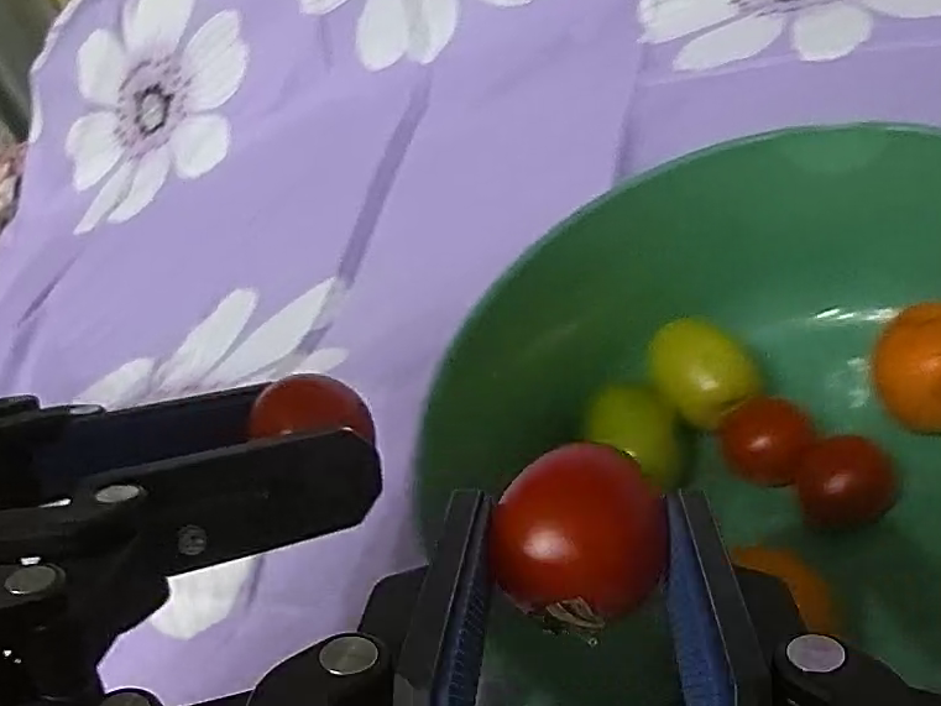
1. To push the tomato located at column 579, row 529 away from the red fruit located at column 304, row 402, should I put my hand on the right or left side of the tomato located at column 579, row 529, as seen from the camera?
left
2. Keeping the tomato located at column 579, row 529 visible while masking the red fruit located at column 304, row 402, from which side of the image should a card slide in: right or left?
left
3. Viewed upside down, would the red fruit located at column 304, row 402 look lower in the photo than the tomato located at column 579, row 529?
yes
